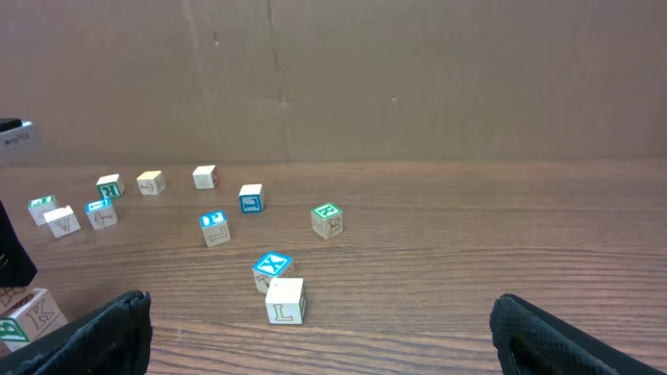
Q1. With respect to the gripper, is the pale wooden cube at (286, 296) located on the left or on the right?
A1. Hmm, left.

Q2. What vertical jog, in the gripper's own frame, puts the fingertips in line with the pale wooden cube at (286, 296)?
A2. Go 0.142 m down.

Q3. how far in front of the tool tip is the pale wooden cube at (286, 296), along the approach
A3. Looks like 0.160 m.

